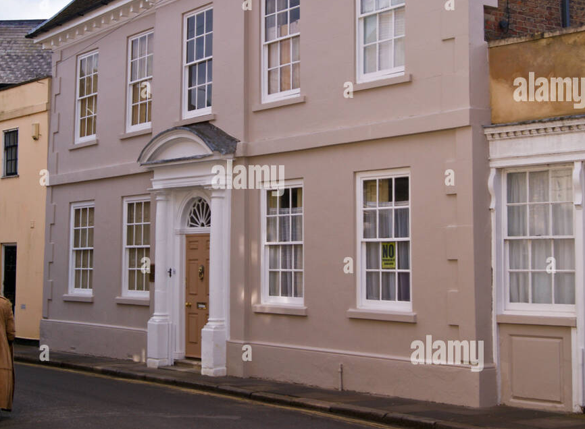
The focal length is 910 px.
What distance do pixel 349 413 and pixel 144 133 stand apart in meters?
8.95

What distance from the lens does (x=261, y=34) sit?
1598cm

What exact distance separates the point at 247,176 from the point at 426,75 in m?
4.26

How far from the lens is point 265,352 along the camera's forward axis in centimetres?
1544

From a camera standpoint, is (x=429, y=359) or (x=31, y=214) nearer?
(x=429, y=359)

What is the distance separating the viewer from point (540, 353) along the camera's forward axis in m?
12.0

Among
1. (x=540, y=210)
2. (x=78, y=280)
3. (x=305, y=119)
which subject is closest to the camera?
(x=540, y=210)

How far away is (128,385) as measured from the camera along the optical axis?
15.6 m

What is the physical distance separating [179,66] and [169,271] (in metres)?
4.02

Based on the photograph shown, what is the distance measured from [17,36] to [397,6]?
24.3 meters

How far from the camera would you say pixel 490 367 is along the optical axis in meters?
12.2

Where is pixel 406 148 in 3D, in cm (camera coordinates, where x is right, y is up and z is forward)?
(165, 96, 1333)

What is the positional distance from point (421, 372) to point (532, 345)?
158cm

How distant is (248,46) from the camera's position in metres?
16.1

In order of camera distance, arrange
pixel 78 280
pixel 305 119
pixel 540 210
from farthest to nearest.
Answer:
pixel 78 280, pixel 305 119, pixel 540 210

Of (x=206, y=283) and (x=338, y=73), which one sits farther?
(x=206, y=283)

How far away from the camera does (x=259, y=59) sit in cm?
1598

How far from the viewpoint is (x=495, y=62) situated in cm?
1259

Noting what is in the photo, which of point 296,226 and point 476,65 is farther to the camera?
point 296,226

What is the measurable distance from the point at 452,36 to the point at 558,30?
1.40 metres

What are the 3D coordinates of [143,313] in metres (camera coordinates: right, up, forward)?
(-3.07, -2.04, 18.74)

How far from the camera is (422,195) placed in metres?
13.0

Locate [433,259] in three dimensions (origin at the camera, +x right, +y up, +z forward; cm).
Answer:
(196, -63, 1284)
